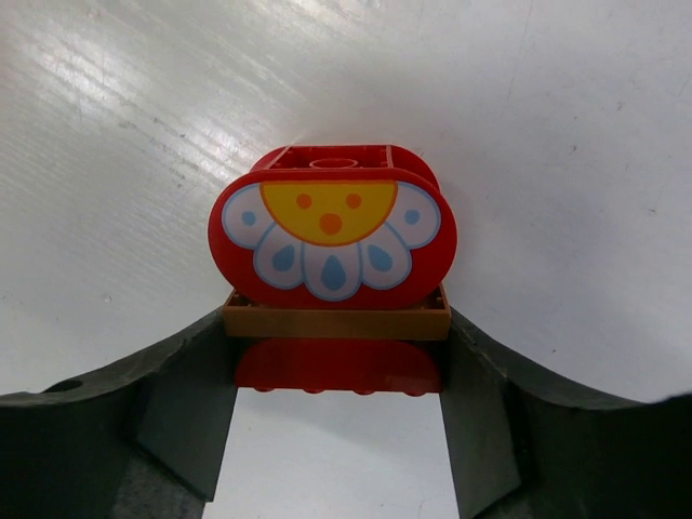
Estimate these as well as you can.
Could you estimate how far the orange plate at <335, 322> is from the camera?
Approximately 11.3 centimeters

For this image, determine the depth of the red flower brick at <329, 231>.
Approximately 10.1 centimeters

Given 20 centimeters, is the point at <123, 237> nearer the camera than that? (Y/N)
Y

Please compare the point at <371, 333> and the point at <88, 486> and say which is nearer to the camera.
The point at <88, 486>

distance from camera to the point at <372, 374>?
Approximately 11.7 centimeters

How far into the scene is the point at <263, 51>, counting from the camera?
Approximately 11.7 centimeters

